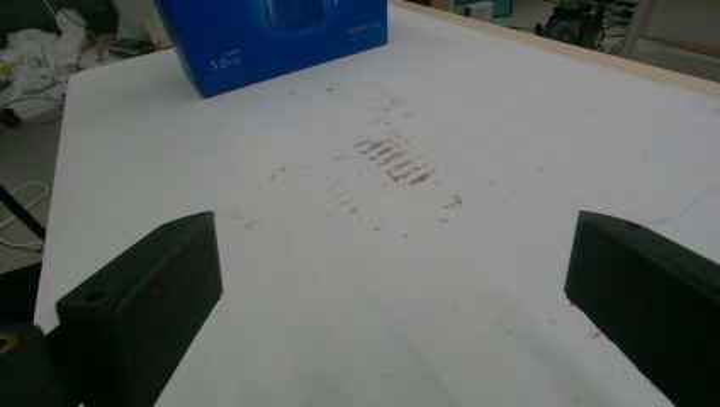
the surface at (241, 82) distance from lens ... 17.8 in.
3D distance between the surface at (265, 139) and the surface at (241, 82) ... 5.4 in.
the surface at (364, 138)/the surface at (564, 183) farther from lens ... The surface at (364, 138).
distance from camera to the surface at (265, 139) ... 14.2 in.
